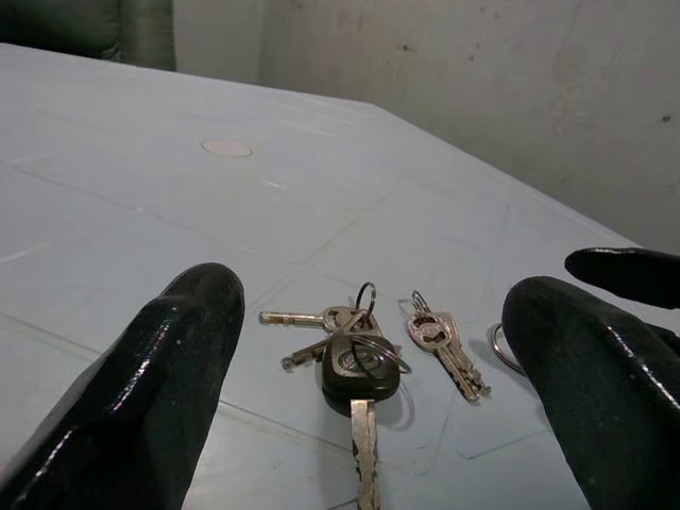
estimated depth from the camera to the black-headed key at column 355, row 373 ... 18.2 cm
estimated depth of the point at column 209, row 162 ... 39.2 cm
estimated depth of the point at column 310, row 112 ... 72.1 cm
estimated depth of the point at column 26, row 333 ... 17.2 cm
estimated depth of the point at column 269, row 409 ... 16.7 cm
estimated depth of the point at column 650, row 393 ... 6.1 cm
